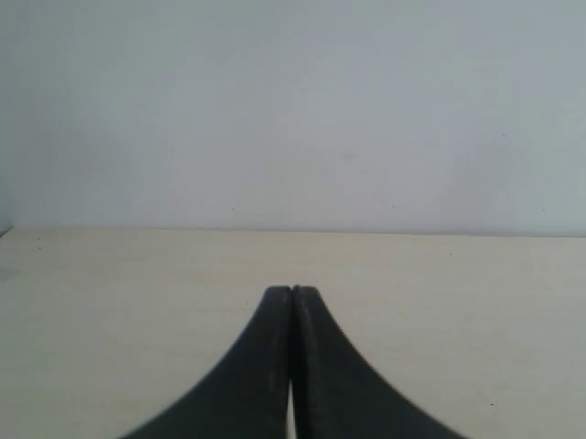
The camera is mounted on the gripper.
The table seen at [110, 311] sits 49 cm from the camera.
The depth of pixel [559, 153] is 69 cm.
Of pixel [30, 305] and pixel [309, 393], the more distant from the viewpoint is pixel [30, 305].
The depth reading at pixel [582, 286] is 60 cm.
